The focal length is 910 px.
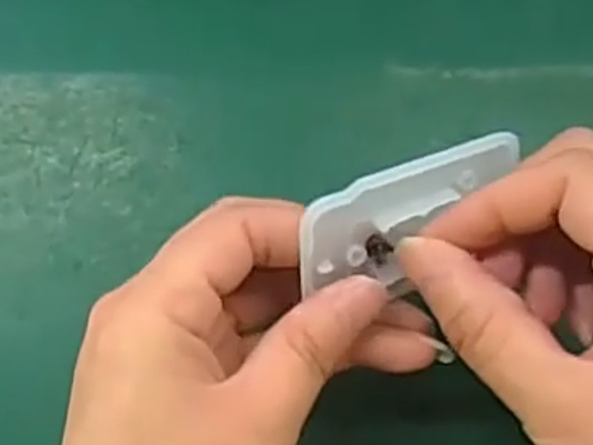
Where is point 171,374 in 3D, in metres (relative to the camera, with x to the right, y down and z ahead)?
(-0.029, 0.035, 0.208)

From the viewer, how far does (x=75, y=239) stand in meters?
0.30

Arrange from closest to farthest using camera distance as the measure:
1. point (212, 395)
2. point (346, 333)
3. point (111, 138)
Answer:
point (212, 395)
point (346, 333)
point (111, 138)

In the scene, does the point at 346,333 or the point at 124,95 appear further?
the point at 124,95

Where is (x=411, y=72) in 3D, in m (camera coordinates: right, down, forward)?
(0.038, -0.051, 0.312)

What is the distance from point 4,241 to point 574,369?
0.590ft

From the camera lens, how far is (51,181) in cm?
29.8

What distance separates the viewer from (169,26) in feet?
1.02

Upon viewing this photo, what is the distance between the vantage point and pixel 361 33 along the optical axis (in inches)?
12.42

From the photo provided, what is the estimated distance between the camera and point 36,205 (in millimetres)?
296

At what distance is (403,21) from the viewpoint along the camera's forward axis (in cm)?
31.5

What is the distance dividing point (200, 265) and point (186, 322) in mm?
15

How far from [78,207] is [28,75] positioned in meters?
0.05

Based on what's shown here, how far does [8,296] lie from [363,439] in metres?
0.12

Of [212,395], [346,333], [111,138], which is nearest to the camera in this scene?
[212,395]

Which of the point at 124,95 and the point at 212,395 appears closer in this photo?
the point at 212,395

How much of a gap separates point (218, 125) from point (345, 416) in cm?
10.4

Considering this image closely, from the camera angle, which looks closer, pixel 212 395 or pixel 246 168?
pixel 212 395

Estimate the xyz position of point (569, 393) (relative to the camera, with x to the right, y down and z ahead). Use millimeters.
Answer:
(63, 40, 219)

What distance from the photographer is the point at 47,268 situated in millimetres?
293

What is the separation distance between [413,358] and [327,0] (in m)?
0.13

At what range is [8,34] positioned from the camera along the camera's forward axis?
308mm

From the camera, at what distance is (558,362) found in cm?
22.1
